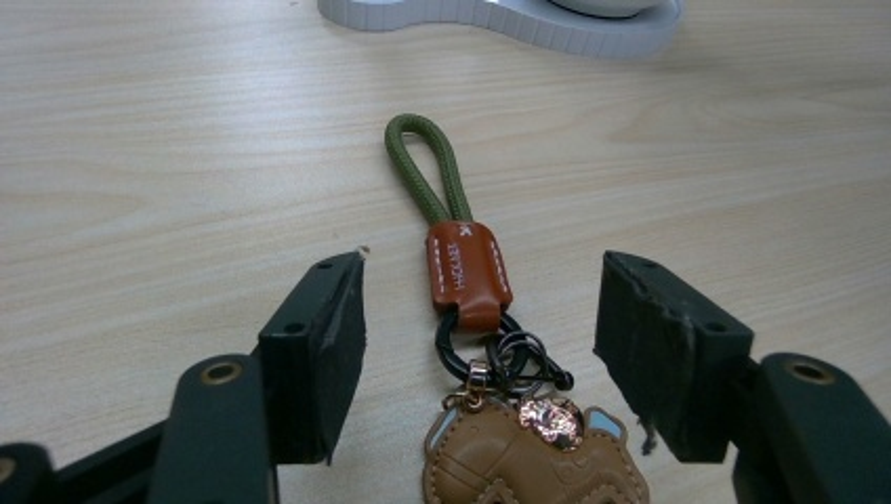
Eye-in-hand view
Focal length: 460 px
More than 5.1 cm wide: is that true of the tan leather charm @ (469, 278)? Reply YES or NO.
NO.
